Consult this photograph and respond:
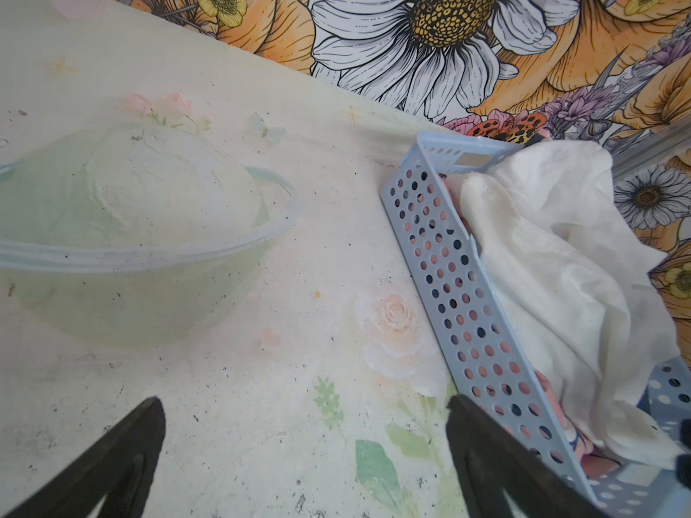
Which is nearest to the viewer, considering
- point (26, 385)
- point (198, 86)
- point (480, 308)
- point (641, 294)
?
point (26, 385)

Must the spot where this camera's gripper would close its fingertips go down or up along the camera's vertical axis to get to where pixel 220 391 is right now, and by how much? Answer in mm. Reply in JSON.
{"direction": "down", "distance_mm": 40}

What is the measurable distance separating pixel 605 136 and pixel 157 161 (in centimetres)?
80.2

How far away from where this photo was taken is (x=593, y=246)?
369 millimetres

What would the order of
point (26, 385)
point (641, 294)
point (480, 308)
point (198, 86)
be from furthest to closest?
1. point (641, 294)
2. point (198, 86)
3. point (480, 308)
4. point (26, 385)

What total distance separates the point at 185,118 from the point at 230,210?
10.8 centimetres

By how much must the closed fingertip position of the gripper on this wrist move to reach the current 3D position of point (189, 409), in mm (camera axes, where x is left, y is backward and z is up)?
(92, -91, -46)

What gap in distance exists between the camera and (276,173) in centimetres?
30.3

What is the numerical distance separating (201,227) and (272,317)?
0.10 m

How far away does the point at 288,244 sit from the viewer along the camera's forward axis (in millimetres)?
275

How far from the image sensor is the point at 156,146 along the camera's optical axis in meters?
0.25

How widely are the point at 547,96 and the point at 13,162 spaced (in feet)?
2.31

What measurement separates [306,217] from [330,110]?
17.8 cm

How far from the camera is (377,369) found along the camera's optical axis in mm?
270

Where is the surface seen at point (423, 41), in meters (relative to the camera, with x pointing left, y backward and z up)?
(-0.105, -0.411, 0.281)

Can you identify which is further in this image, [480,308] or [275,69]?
[275,69]

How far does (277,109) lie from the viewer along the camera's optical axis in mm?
344

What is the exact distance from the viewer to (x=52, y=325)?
0.16 metres

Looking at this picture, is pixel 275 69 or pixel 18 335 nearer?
pixel 18 335

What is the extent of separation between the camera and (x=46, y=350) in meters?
0.16

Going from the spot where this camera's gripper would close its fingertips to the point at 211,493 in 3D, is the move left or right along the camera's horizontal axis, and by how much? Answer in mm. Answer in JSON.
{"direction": "left", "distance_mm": 70}

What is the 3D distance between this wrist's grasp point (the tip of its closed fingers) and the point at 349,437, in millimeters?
161

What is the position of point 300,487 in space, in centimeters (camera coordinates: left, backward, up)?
(3.2, -20.3, -14.7)

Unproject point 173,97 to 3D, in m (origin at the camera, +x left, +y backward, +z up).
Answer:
(0.179, -0.277, 0.157)

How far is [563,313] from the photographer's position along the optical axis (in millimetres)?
324

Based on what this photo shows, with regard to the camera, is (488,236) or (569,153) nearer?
(488,236)

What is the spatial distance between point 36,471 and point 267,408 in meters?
0.13
